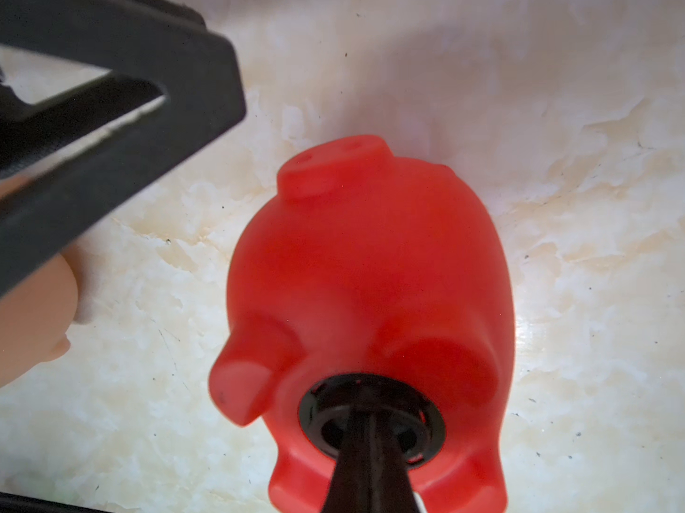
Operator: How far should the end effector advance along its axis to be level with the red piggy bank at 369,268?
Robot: about 0.009 m
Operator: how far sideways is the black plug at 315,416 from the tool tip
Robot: 0.016 m left
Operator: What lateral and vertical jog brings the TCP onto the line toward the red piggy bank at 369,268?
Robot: 0.001 m left, 0.046 m up
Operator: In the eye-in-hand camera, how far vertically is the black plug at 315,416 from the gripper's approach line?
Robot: 0.007 m up
